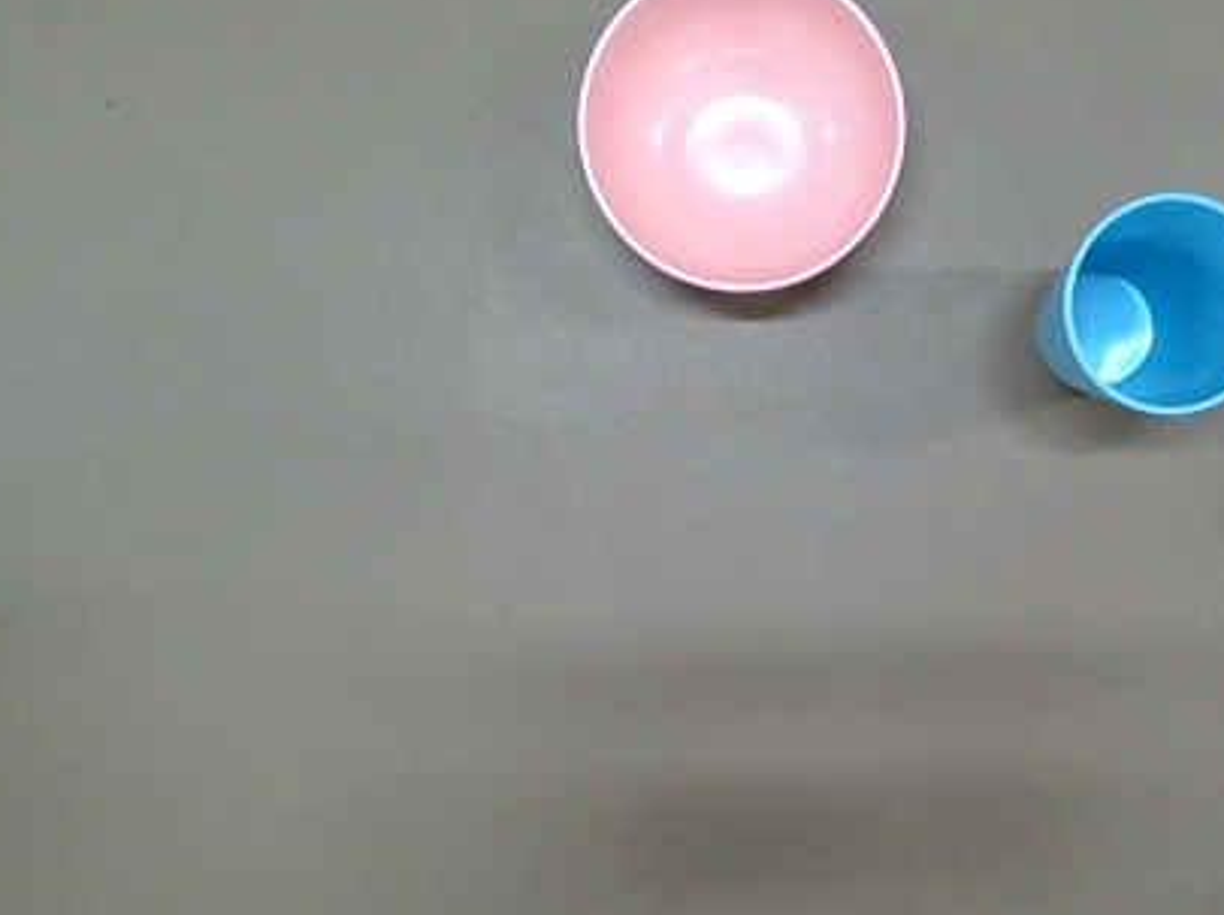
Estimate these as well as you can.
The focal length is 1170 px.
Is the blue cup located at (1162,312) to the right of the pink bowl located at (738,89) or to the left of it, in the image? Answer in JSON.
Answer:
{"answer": "right"}
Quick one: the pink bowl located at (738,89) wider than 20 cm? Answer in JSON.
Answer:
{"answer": false}
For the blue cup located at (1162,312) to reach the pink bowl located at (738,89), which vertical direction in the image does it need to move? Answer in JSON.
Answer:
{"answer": "up"}
